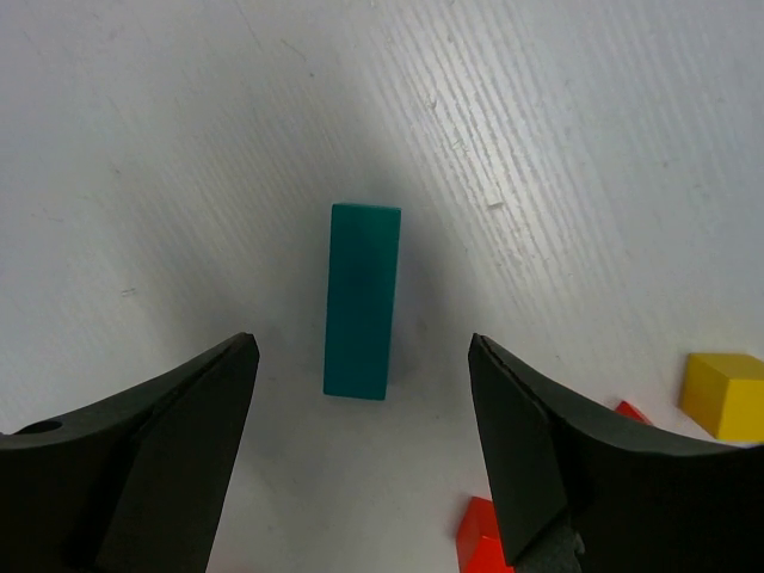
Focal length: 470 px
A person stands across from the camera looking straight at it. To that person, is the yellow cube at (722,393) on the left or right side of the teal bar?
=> Left
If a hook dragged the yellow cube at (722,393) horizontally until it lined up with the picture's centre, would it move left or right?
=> Left
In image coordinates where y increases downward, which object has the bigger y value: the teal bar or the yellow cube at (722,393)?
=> The yellow cube
